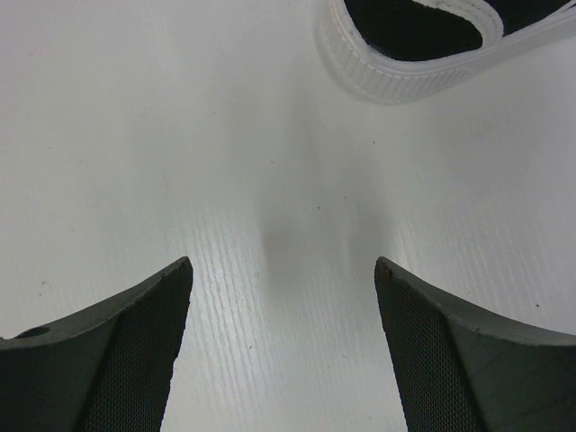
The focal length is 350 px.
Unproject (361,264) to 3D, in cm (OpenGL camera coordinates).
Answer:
(4.2, -2.7, -19.9)

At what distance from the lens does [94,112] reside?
21.9cm

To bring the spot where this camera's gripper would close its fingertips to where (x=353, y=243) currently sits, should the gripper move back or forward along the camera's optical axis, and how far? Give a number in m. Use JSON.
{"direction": "forward", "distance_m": 0.051}

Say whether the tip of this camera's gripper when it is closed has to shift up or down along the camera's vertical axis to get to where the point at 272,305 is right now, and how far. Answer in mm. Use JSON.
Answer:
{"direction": "down", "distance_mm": 31}

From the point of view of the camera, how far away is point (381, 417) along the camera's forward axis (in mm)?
198

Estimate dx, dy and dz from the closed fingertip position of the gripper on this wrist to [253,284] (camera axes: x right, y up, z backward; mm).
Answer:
(-17, -19, -57)

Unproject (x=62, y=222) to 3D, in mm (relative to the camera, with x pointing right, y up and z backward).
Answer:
(-142, -4, -221)

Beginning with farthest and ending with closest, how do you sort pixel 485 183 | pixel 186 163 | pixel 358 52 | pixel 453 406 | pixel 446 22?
pixel 186 163, pixel 485 183, pixel 358 52, pixel 446 22, pixel 453 406

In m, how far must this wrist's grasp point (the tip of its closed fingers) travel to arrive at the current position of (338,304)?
0.067

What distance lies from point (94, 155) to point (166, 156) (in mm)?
48

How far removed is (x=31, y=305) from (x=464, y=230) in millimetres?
269

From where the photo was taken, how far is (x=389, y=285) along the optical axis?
12.6 centimetres

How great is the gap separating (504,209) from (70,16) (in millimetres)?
285

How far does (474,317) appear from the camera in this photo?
83 mm

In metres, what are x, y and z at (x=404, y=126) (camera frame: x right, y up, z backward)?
(0.066, 0.051, -0.196)

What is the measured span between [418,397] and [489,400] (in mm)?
38

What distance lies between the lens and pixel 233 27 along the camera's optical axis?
0.208 meters

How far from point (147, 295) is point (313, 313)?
0.119m

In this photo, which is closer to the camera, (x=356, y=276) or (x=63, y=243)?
(x=356, y=276)

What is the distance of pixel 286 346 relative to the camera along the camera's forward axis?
0.669ft

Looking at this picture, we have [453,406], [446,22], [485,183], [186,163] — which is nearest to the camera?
[453,406]

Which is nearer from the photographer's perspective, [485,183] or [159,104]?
[485,183]

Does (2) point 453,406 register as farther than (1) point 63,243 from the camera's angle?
No

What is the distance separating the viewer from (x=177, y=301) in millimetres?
128

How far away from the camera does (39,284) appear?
8.78 inches

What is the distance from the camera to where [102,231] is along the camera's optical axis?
0.714 feet

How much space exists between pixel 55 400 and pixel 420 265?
0.177 metres
